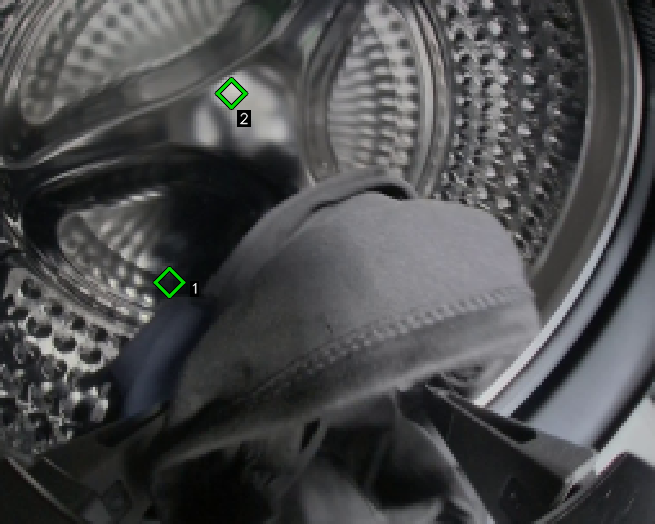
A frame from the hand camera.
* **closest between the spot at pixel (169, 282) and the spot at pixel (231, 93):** spot at pixel (231, 93)
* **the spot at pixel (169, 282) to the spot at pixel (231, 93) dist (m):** 0.195
